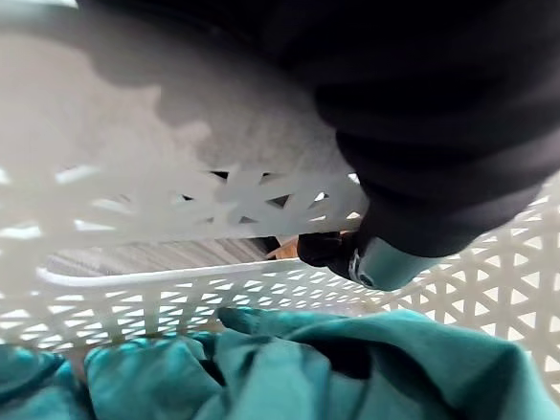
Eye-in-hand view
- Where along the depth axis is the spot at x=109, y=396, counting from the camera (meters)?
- ~0.102m
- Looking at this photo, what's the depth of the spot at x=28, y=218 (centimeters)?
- ~6.7cm
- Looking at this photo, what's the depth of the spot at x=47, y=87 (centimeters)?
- ~4.7cm
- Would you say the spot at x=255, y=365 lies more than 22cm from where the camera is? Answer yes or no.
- No
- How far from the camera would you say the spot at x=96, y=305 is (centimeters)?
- ~11.0cm
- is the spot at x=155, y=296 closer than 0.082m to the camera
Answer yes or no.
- No
